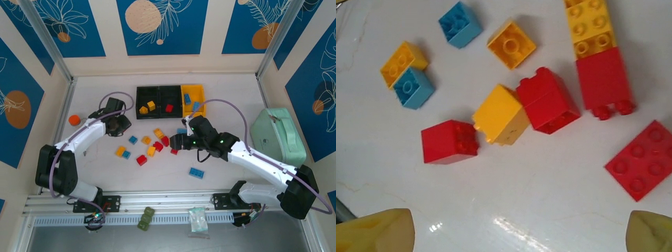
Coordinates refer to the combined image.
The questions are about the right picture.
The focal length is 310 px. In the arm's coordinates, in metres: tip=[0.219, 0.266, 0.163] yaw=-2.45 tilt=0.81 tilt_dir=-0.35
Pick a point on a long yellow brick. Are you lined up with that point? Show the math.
Long yellow brick: pixel (589, 18)
Where the gripper would land, going straight down: (616, 200)
Error right in the picture ≈ -0.007 m
Error up in the picture ≈ 0.137 m
Picture right, in the arm's axes = (cos(yaw), sin(yaw)) = (cos(-2.45), sin(-2.45)) = (-0.770, -0.638)
Picture up, in the arm's axes = (-sin(yaw), cos(yaw)) = (0.638, -0.770)
Move = error right × picture right + error up × picture up = -0.007 × (-0.770, -0.638) + 0.137 × (0.638, -0.770) = (0.093, -0.101) m
New position = tip + move = (0.219, 0.266) + (0.093, -0.101) = (0.312, 0.165) m
Length of the move = √(0.093² + (-0.101)²) = 0.137 m
Lined up (within 0.02 m)? 0.137 ≥ 0.02, so no
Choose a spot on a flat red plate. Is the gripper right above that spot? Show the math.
Flat red plate: pixel (649, 159)
Where the gripper would land, going straight down: (616, 200)
Error right in the picture ≈ 0.026 m
Error up in the picture ≈ 0.027 m
Picture right, in the arm's axes = (cos(yaw), sin(yaw)) = (cos(-2.45), sin(-2.45)) = (-0.770, -0.638)
Picture up, in the arm's axes = (-sin(yaw), cos(yaw)) = (0.638, -0.770)
Move = error right × picture right + error up × picture up = 0.026 × (-0.770, -0.638) + 0.027 × (0.638, -0.770) = (-0.003, -0.037) m
New position = tip + move = (0.219, 0.266) + (-0.003, -0.037) = (0.216, 0.229) m
Length of the move = √((-0.003)² + (-0.037)²) = 0.037 m
Lined up (within 0.02 m)? 0.037 ≥ 0.02, so no
